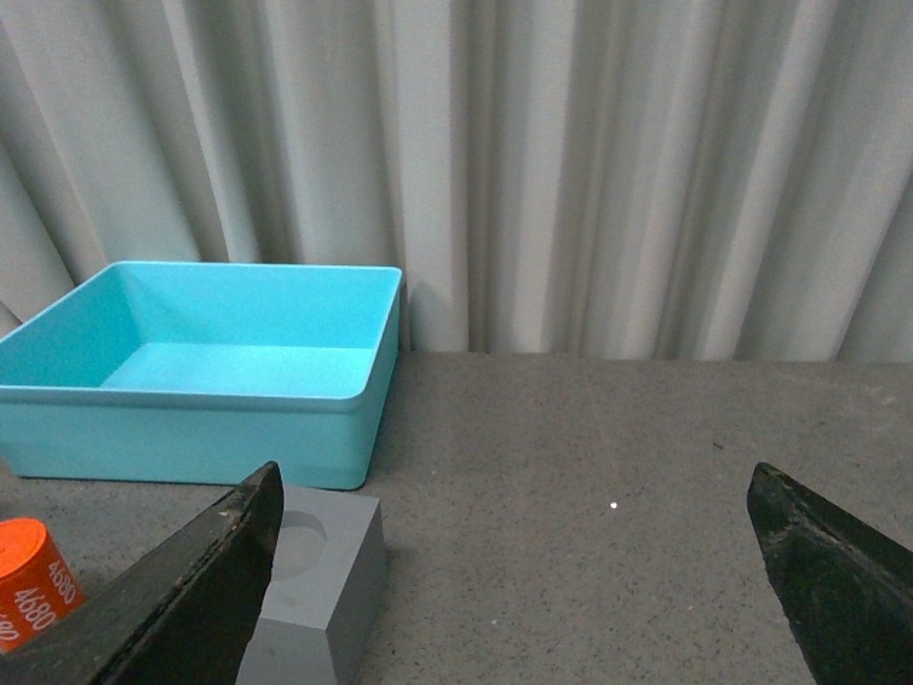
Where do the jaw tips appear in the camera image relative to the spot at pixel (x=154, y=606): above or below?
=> In the camera image, the jaw tips are above the spot at pixel (x=154, y=606).
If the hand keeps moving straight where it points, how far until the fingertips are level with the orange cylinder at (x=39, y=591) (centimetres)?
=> Looking down the gripper's axis, the fingertips are behind the orange cylinder at (x=39, y=591) by 12.5 cm.
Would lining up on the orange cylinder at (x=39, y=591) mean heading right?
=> no
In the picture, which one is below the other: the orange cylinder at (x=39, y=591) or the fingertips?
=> In the picture, the orange cylinder at (x=39, y=591) is below the fingertips.
